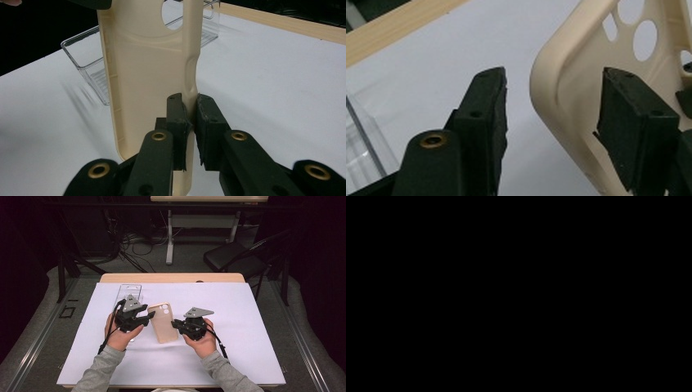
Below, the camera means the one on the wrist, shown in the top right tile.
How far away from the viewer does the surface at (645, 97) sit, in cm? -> 7.7 centimeters
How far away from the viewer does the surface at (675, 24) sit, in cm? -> 13.3 centimeters
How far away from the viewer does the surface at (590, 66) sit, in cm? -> 11.0 centimeters
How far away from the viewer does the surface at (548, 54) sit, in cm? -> 9.1 centimeters
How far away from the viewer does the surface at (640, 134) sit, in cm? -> 7.0 centimeters
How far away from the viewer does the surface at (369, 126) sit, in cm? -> 30.9 centimeters
